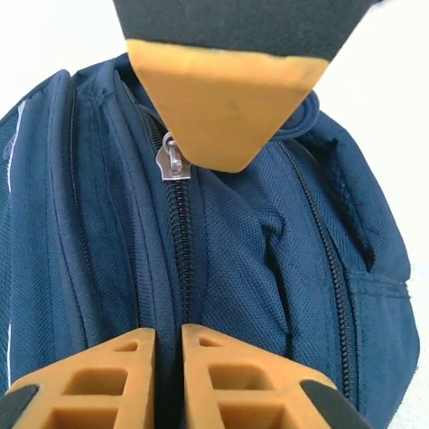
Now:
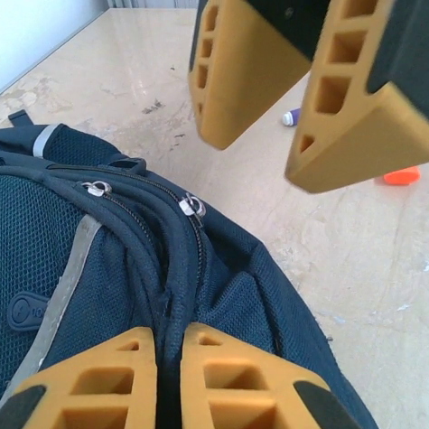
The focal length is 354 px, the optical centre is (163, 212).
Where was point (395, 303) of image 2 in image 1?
out of view
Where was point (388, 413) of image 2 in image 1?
out of view
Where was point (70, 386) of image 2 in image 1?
on the gripper
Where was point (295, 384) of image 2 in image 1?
on the gripper
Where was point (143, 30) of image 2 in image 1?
out of view
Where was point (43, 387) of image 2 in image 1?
on the gripper
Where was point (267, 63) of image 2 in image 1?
out of view
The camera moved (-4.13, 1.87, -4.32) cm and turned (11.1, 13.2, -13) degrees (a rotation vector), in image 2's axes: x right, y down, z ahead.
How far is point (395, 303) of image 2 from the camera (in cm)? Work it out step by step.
In image 1: out of view, so can't triangulate
Depth by eye ≈ 24.2 cm
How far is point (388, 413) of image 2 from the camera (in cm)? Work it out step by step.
In image 1: out of view, so can't triangulate
Depth by eye ≈ 20.2 cm
